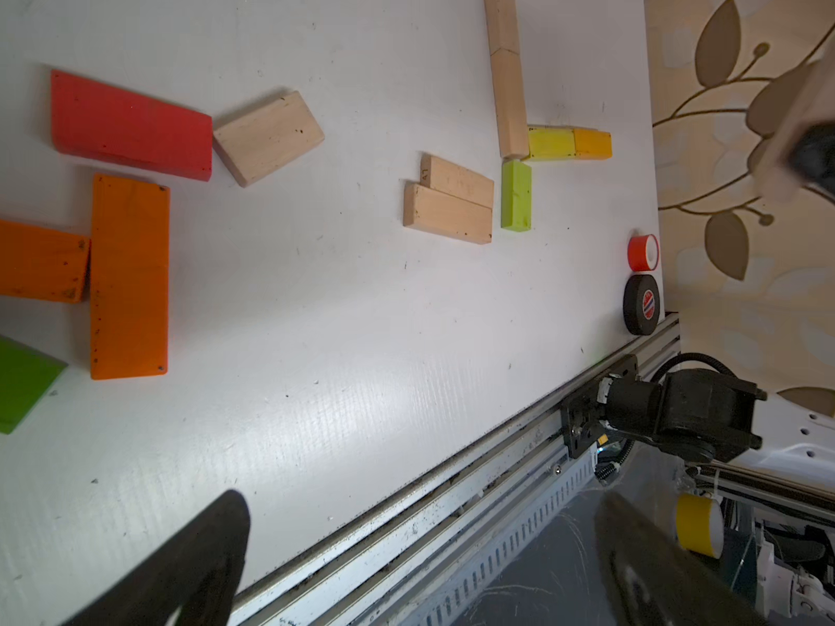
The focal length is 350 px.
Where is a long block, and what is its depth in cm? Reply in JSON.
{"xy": [112, 124], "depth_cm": 16.1}
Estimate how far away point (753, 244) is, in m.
0.558
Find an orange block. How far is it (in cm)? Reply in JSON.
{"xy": [129, 264], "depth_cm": 16.4}
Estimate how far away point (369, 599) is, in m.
0.255
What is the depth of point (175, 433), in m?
0.187
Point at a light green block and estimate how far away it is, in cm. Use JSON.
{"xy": [515, 199], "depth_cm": 33.9}
